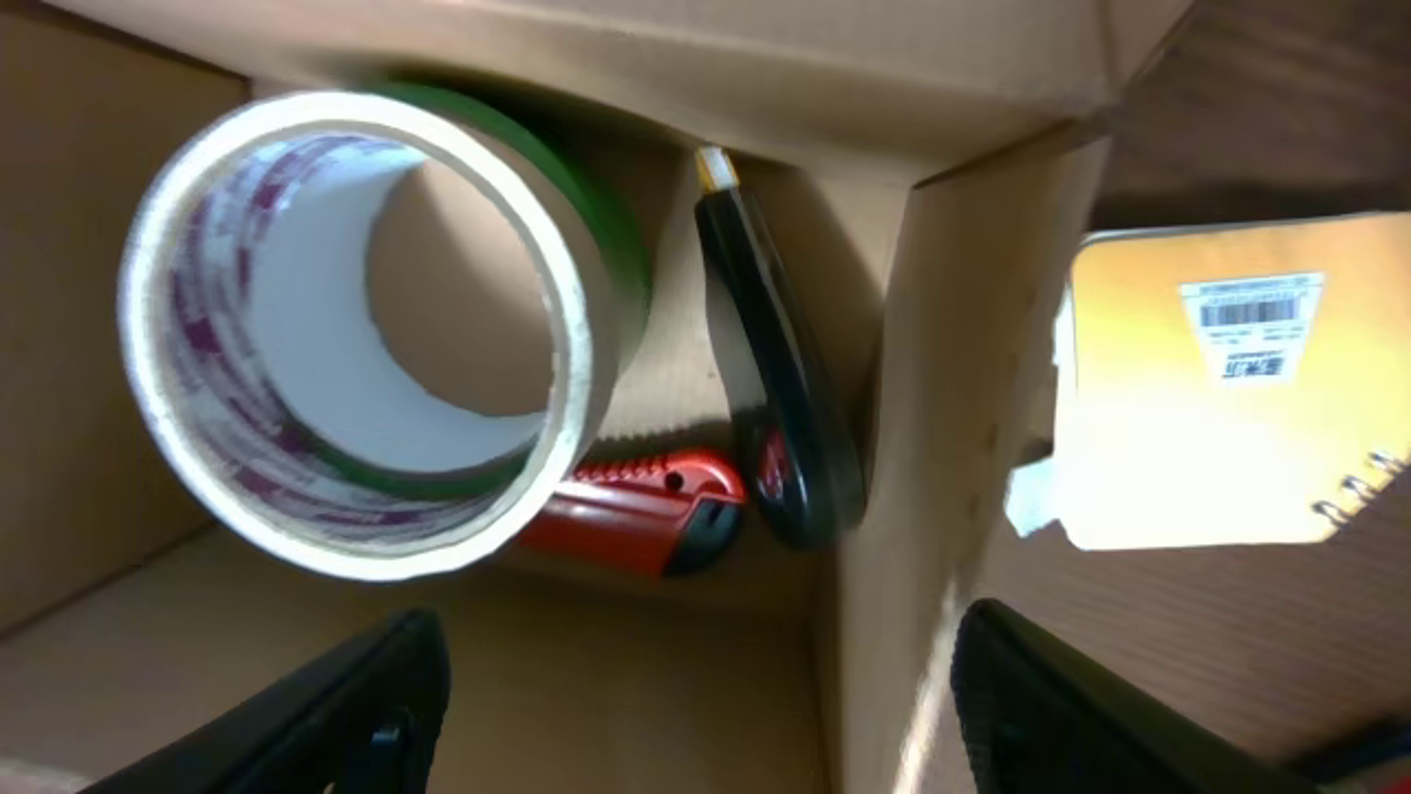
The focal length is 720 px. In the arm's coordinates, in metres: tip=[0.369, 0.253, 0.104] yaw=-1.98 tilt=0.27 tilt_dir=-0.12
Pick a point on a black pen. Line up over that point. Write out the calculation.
Black pen: pixel (759, 378)
Where the gripper would land: (729, 461)
Gap right in the image ≈ 0.008 m
Gap up in the image ≈ 0.026 m
Image right, in the arm's axes = (cos(yaw), sin(yaw)) = (cos(-1.98), sin(-1.98)) = (-0.398, -0.917)
Image up, in the arm's axes = (-sin(yaw), cos(yaw)) = (0.917, -0.398)
Move = gap right × image right + gap up × image up = 0.008 × (-0.398, -0.917) + 0.026 × (0.917, -0.398) = (0.021, -0.018) m
Target = tip + move = (0.369, 0.253) + (0.021, -0.018) = (0.390, 0.235) m
Distance to move = √(0.021² + (-0.018)²) = 0.028 m
Lined up already (within 0.02 m)? 0.028 ≥ 0.02, so no
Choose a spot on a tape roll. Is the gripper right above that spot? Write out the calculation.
Tape roll: pixel (362, 331)
Where the gripper would land: (729, 461)
Gap right in the image ≈ -0.103 m
Gap up in the image ≈ 0.033 m
Image right, in the arm's axes = (cos(yaw), sin(yaw)) = (cos(-1.98), sin(-1.98)) = (-0.398, -0.917)
Image up, in the arm's axes = (-sin(yaw), cos(yaw)) = (0.917, -0.398)
Move = gap right × image right + gap up × image up = -0.103 × (-0.398, -0.917) + 0.033 × (0.917, -0.398) = (0.071, 0.081) m
Target = tip + move = (0.369, 0.253) + (0.071, 0.081) = (0.440, 0.334) m
Distance to move = √(0.071² + 0.081²) = 0.108 m
Lined up (within 0.02 m)? 0.108 ≥ 0.02, so no
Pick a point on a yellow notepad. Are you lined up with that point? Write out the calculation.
Yellow notepad: pixel (1224, 398)
Where the gripper would land: (729, 461)
Gap right in the image ≈ 0.121 m
Gap up in the image ≈ 0.021 m
Image right, in the arm's axes = (cos(yaw), sin(yaw)) = (cos(-1.98), sin(-1.98)) = (-0.398, -0.917)
Image up, in the arm's axes = (-sin(yaw), cos(yaw)) = (0.917, -0.398)
Move = gap right × image right + gap up × image up = 0.121 × (-0.398, -0.917) + 0.021 × (0.917, -0.398) = (-0.029, -0.119) m
Target = tip + move = (0.369, 0.253) + (-0.029, -0.119) = (0.340, 0.134) m
Distance to move = √((-0.029)² + (-0.119)²) = 0.122 m
Lined up (within 0.02 m)? 0.122 ≥ 0.02, so no
